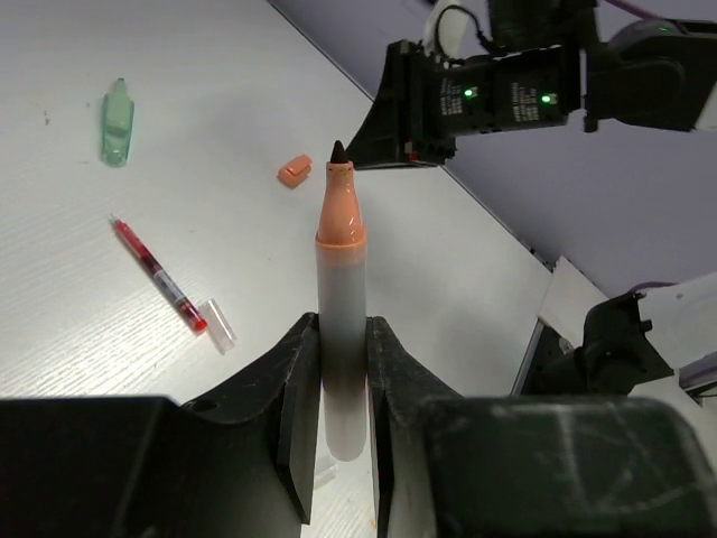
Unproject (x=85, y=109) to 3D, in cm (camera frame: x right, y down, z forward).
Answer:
(-26.0, -15.6, 40.8)

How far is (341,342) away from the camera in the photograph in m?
0.127

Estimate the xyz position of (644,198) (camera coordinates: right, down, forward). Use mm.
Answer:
(418, -113, 641)

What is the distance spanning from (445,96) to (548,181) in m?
0.417

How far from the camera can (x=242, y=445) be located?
4.5 centimetres

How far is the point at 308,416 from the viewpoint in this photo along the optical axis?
73mm

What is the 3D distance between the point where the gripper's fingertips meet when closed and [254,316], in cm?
24.8

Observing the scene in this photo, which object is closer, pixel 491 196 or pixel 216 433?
pixel 216 433

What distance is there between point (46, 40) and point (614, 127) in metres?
0.698

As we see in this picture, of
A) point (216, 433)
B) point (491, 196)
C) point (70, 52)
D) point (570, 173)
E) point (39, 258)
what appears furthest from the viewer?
point (491, 196)

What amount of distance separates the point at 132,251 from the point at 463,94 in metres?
0.293

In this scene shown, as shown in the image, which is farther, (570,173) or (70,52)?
(570,173)

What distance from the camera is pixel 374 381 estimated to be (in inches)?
3.51

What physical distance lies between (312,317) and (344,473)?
9.72 inches

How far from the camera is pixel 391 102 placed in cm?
37.5

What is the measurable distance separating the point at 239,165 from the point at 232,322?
191 mm

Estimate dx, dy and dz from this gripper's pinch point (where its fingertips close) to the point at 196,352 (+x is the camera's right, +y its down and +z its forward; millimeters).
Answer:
(-121, 43, 187)

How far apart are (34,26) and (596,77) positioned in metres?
0.514

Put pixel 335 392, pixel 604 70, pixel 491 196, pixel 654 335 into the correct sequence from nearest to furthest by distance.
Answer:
1. pixel 335 392
2. pixel 604 70
3. pixel 654 335
4. pixel 491 196

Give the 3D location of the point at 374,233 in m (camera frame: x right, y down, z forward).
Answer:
(0.015, -0.050, 0.525)

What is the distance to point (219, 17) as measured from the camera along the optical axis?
614 mm

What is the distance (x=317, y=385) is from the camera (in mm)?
87

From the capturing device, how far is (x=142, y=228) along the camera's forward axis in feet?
1.218

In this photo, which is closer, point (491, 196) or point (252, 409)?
point (252, 409)

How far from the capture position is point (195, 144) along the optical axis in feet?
1.497

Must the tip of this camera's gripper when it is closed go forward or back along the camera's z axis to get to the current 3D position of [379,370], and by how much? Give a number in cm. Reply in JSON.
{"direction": "back", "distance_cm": 5.5}

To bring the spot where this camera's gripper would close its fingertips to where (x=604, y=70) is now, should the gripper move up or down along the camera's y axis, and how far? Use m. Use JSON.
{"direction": "up", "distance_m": 0.149}
